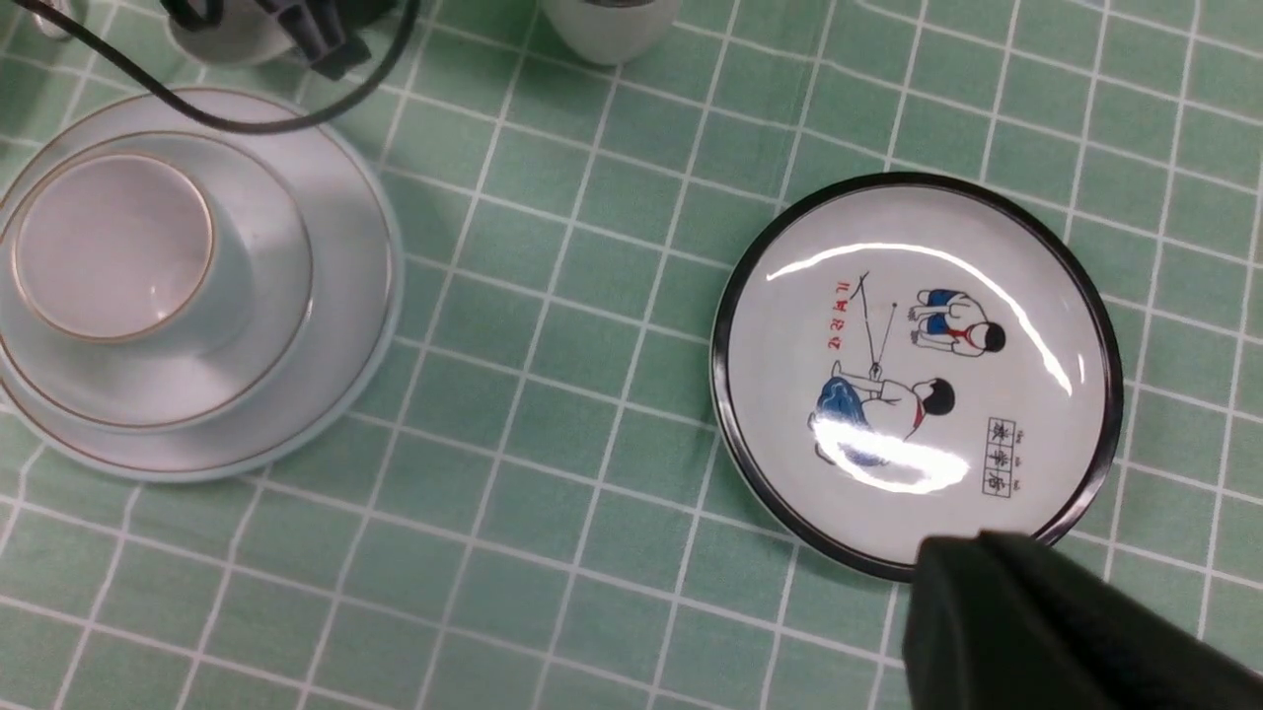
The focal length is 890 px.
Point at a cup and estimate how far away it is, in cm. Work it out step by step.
Location: (129, 248)
Edges: (114, 347), (160, 160)
Size in pixels = sqrt((160 - 114)**2 + (347 - 160)**2) = 193 px
Physical size ~ 7.2 cm
Distance = focal length * physical size / size in pixels = 890 * 7.2 / 193 = 33.2 cm
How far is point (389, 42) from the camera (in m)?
0.450
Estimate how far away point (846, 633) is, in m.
0.409
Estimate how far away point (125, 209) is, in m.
0.339
